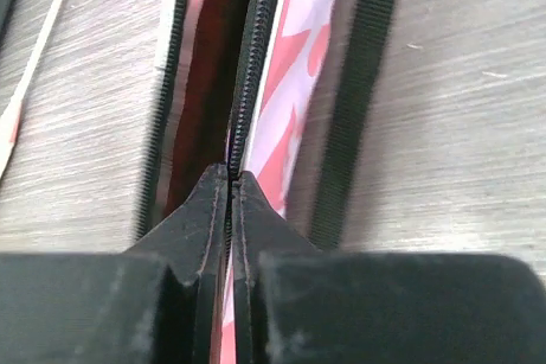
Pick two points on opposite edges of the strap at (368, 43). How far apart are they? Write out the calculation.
Actual size ≈ 2.3 cm
Edges: (349, 40), (384, 47)
Size in pixels = √((384 - 349)² + (47 - 40)²) = 36 px
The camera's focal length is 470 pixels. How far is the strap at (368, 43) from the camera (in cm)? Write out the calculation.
Depth = focal length × actual size / size in pixels = 470 × 2.3 / 36 = 30.0 cm
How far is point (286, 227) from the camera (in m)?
0.095
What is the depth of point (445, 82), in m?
0.274
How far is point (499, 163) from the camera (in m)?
0.257
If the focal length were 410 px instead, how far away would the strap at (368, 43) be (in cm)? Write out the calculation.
Depth = focal length × actual size / size in pixels = 410 × 2.3 / 36 = 26.2 cm
